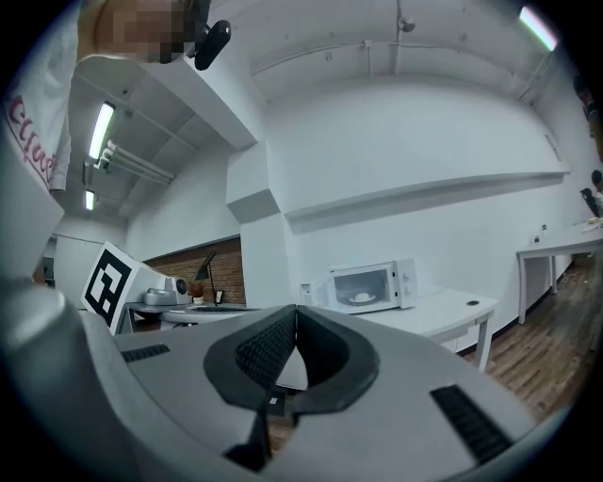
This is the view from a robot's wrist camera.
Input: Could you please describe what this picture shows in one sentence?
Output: A wide-angle view past a gripper's dark jaws shows a white-walled room with a white microwave on a white table, a desk lamp near a brick-patterned wall, and a black-and-white square marker on the left.
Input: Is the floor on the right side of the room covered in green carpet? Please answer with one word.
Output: No
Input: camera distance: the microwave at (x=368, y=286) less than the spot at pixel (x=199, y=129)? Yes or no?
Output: Yes
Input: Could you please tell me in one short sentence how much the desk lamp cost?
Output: I can't tell the lamp's price from this photo.
